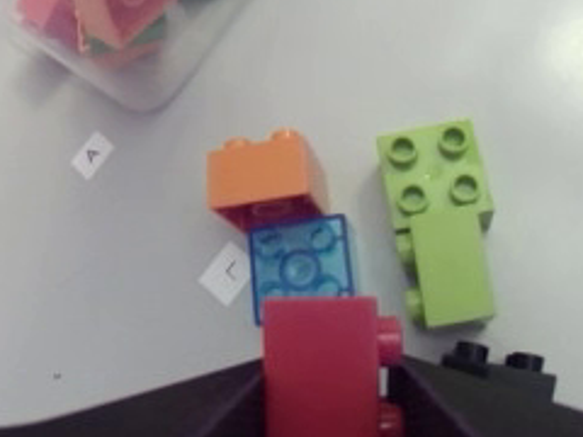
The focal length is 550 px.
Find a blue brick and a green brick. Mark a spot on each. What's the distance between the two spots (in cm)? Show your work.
Blue brick: at (300, 251), depth ≈ 16.7 cm
Green brick: at (431, 156), depth ≈ 16.8 cm
Offset in the image plane ≈ 5.0 cm
Depth offset = 16.8 - 16.7 = 0.1 cm
Distance = √(offset in the image plane² + depth offset²) = √(5.0² + 0.1²) = 5.0 cm
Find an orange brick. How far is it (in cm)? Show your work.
Location: (263, 176)
Edge pixels: (257, 144), (273, 222)
Size in the image = √((273 - 257)² + (222 - 144)²) = 80 px
Real size ≈ 2.6 cm
Depth = focal length × real size / size in the image = 550 × 2.6 / 80 = 17.9 cm
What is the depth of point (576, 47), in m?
0.19
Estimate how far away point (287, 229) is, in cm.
17.0
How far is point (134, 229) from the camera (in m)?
0.20
